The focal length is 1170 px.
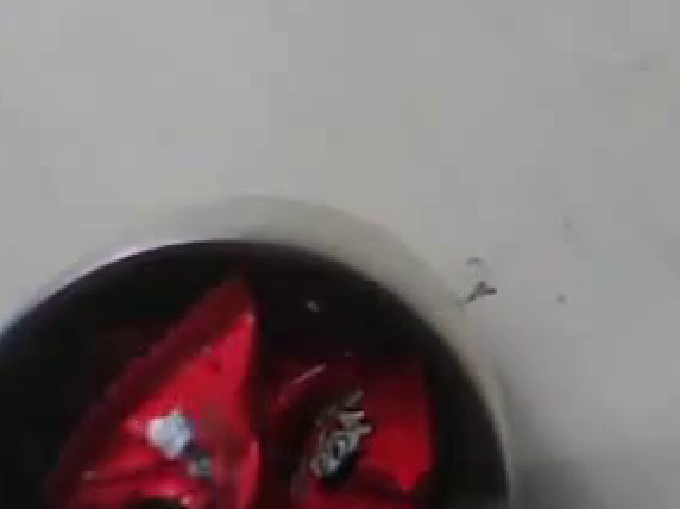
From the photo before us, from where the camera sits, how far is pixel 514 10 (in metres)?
0.210

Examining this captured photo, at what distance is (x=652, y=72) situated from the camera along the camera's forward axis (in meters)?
0.209

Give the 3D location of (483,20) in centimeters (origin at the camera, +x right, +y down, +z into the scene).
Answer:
(2.6, -4.2, 21.0)

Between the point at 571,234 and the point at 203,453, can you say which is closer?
the point at 203,453

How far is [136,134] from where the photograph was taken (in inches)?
8.35

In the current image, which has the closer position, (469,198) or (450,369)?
(450,369)

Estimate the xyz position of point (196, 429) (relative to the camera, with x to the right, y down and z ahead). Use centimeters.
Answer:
(-1.8, 2.2, 14.6)

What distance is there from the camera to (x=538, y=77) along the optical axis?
0.689 ft

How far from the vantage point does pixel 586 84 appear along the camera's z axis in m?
0.210

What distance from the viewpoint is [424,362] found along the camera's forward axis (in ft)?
0.469

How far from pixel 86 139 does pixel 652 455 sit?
0.117m

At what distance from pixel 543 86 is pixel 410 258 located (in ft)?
0.127

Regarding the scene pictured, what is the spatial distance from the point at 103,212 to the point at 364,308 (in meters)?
0.086

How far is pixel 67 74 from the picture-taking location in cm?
21.2

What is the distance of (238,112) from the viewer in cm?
21.2

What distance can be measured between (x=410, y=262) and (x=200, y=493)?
7.7 cm

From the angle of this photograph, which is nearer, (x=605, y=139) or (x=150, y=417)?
(x=150, y=417)
